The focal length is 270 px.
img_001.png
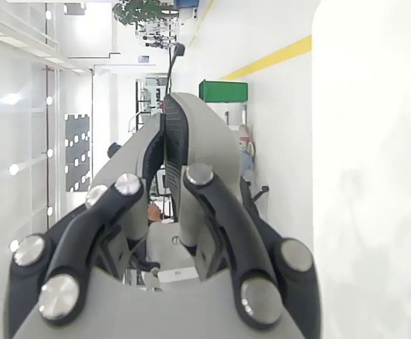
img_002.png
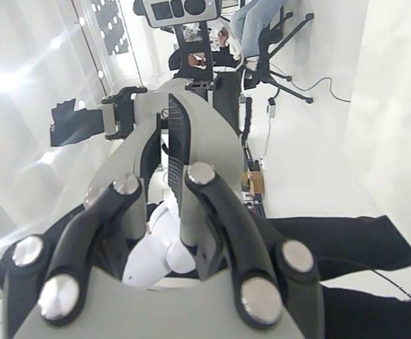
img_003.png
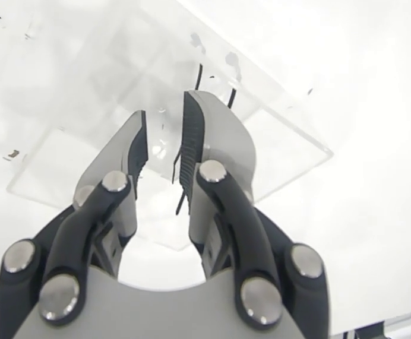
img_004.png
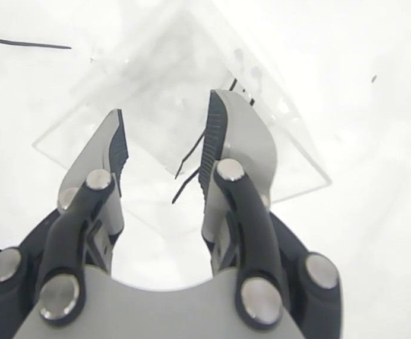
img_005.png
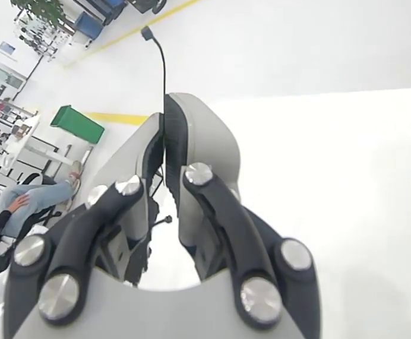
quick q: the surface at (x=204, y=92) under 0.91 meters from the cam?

No

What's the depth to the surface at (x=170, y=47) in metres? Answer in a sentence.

The camera sees the surface at (x=170, y=47) at a depth of 2.43 meters.

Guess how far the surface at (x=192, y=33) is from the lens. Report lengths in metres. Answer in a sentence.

The surface at (x=192, y=33) appears at a camera distance of 2.27 meters.

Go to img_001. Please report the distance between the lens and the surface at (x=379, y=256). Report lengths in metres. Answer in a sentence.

The camera is separated from the surface at (x=379, y=256) by 0.39 meters.

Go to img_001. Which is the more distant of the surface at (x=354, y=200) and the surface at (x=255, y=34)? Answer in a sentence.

From the camera's viewpoint, the farther of the surface at (x=354, y=200) and the surface at (x=255, y=34) is the surface at (x=255, y=34).

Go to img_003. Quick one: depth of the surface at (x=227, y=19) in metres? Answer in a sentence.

From the lens, the surface at (x=227, y=19) is about 0.10 meters away.

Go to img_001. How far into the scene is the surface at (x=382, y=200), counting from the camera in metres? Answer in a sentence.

Measured from the camera, the surface at (x=382, y=200) is 0.37 meters away.

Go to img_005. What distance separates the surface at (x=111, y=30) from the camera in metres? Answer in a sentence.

The range from the camera to the surface at (x=111, y=30) is 4.08 meters.

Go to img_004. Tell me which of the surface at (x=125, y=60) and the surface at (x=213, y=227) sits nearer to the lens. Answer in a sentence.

Looking at the surface at (x=125, y=60) and the surface at (x=213, y=227), what sits nearer the lens is the surface at (x=213, y=227).

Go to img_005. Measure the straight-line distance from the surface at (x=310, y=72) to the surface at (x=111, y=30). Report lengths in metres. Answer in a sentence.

Going straight from the surface at (x=310, y=72) to the surface at (x=111, y=30) covers 3.99 meters.

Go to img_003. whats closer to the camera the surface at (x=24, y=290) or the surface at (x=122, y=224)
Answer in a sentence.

In the comparison between the surface at (x=24, y=290) and the surface at (x=122, y=224), the closer to the camera is the surface at (x=24, y=290).

